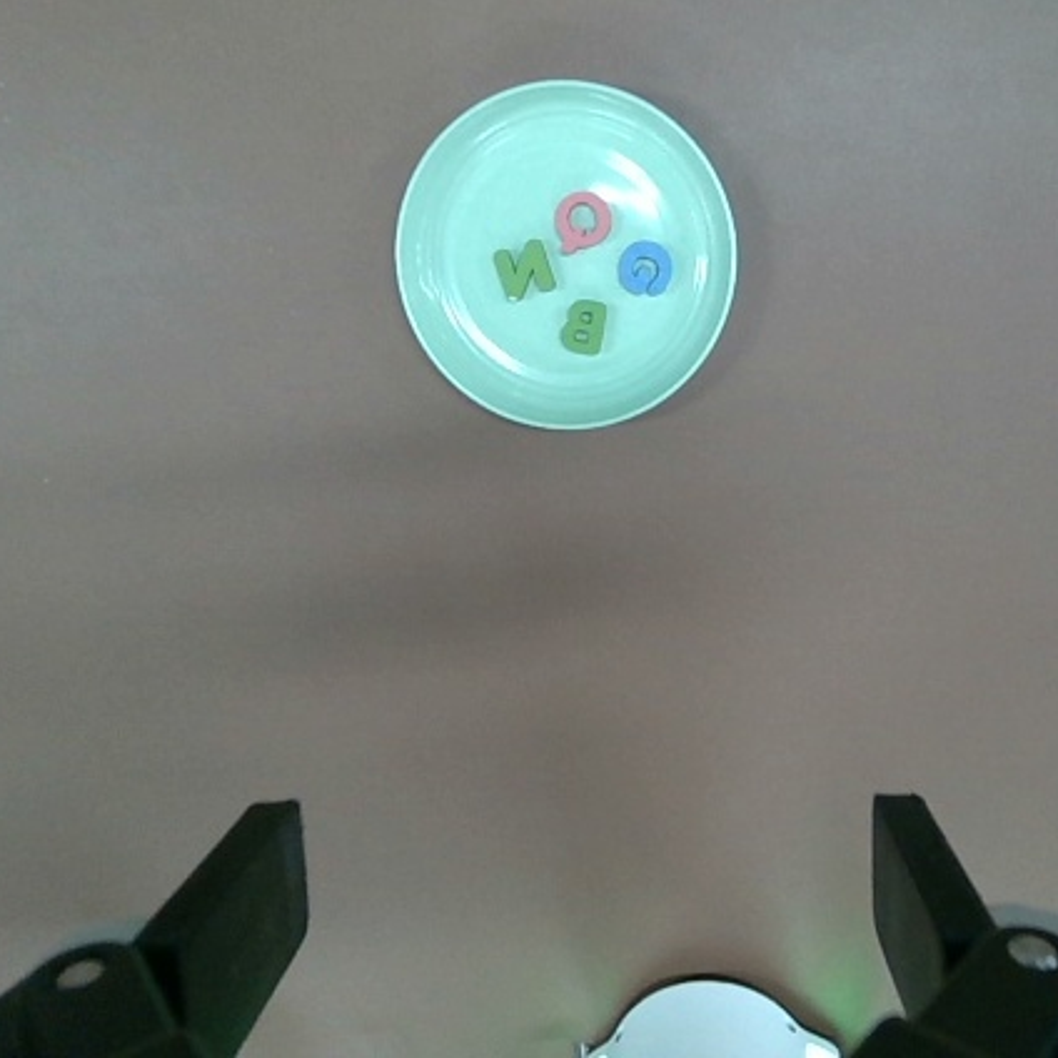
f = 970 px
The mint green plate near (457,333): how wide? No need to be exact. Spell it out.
twenty centimetres

